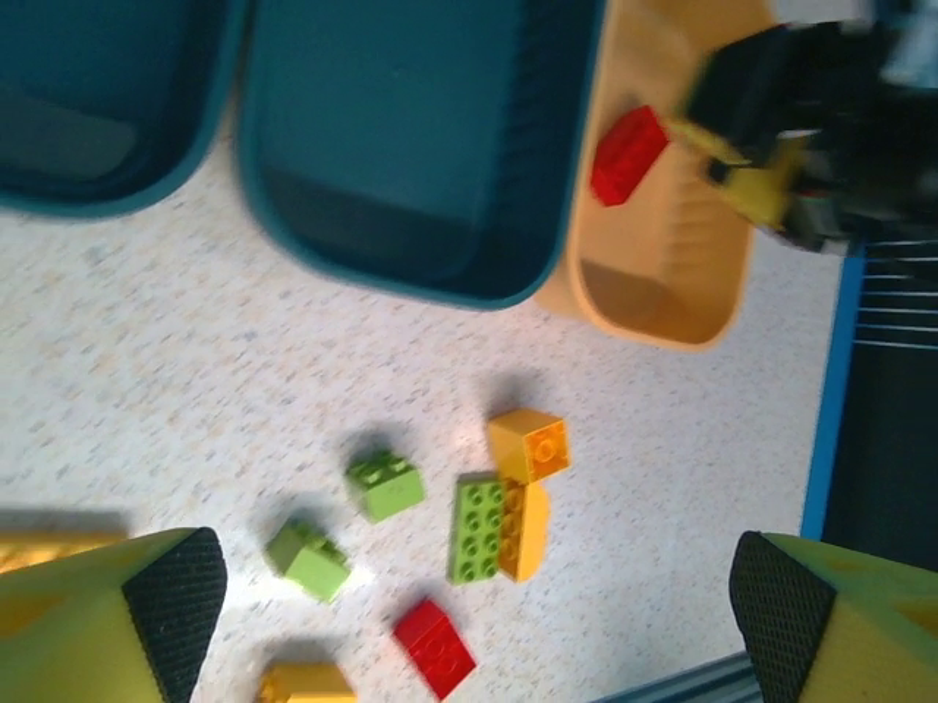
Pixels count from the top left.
Question: If the yellow lego seen at x=529, y=447 were exchanged with the light green brick seen at x=386, y=482, would the yellow lego seen at x=529, y=447 have to travel rightward in the camera's view? Format: JSON
Answer: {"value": "no"}

Question: A lid slides in horizontally and hides the yellow lego seen at x=529, y=447 only after hiding the light green brick seen at x=386, y=482. From which side of the image does it enter: right or left? Format: JSON
Answer: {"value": "left"}

